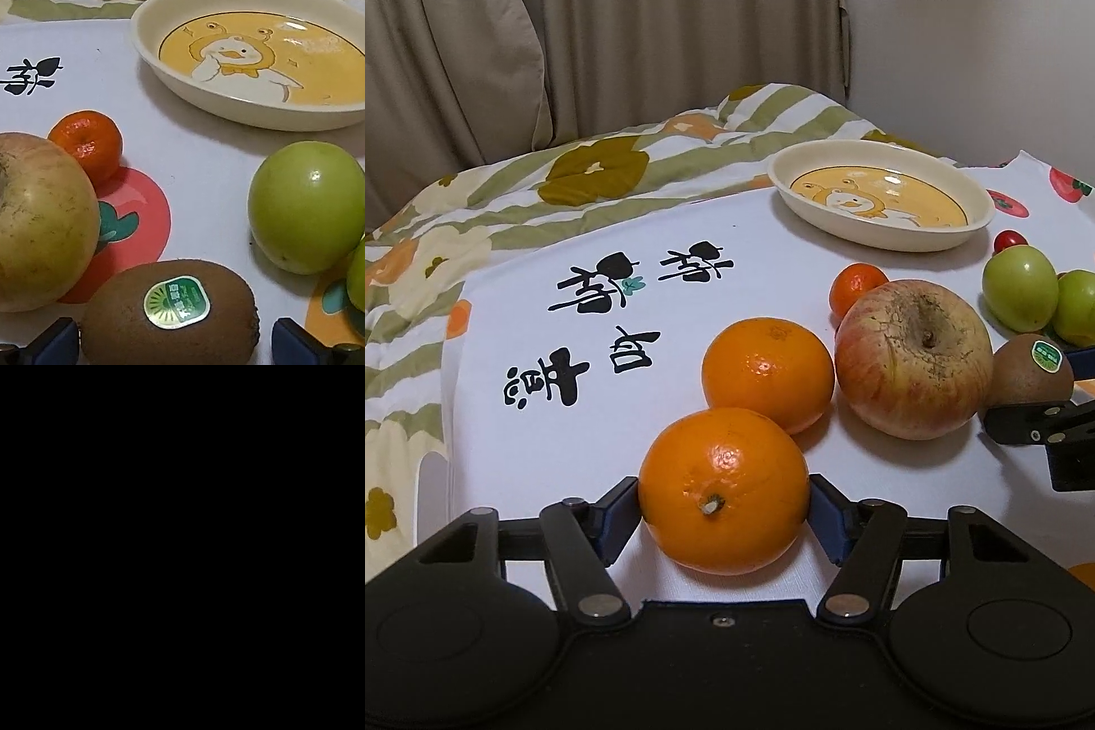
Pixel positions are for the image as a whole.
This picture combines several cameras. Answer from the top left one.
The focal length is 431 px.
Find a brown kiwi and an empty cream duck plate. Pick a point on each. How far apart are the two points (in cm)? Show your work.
Brown kiwi: pixel (169, 325), depth ≈ 12.2 cm
Empty cream duck plate: pixel (273, 52), depth ≈ 29.4 cm
Gap across the image ≈ 17.5 cm
Depth gap = 29.4 - 12.2 = 17.2 cm
Distance = √(gap across the image² + depth gap²) = √(17.5² + 17.2²) = 24.5 cm
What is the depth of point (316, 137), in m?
0.242
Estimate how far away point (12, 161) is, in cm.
14.5
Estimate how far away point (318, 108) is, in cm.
20.6
